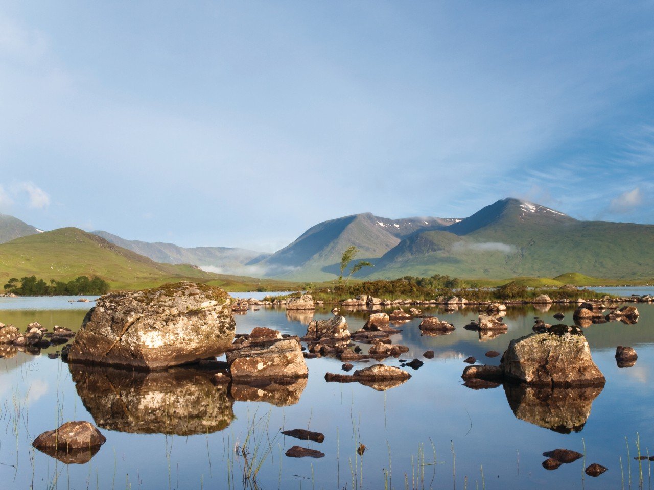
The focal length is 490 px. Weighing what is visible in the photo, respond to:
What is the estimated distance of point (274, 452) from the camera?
14.1 m

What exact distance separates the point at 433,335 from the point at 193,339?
23684 millimetres

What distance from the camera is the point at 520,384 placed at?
75.8 feet

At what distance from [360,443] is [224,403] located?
6.92 m

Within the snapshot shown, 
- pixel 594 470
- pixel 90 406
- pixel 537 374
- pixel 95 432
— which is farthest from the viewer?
pixel 537 374

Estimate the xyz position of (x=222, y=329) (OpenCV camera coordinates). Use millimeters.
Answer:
(-6352, 5146, 29719)

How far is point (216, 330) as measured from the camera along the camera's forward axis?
29.3 meters

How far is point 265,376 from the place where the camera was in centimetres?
2455

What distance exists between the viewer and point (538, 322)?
51469 mm

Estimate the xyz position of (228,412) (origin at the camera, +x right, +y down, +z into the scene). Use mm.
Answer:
(-3663, 6232, 18297)

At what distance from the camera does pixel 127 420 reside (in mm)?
17359

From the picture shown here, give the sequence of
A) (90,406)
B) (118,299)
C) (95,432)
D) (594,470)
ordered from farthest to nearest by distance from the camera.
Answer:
(118,299) > (90,406) > (95,432) > (594,470)

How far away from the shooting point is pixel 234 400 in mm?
20125

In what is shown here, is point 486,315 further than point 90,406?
Yes

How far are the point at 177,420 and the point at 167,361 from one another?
11.3 meters

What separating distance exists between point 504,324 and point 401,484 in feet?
138

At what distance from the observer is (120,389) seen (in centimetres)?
2244

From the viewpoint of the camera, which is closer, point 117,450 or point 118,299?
point 117,450

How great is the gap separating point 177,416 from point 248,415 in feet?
8.47

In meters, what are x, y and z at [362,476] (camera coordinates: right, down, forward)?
(0.90, 5.86, 12.42)

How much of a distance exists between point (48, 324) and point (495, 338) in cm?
4850

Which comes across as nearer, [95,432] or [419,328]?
[95,432]

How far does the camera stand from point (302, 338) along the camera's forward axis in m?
42.1
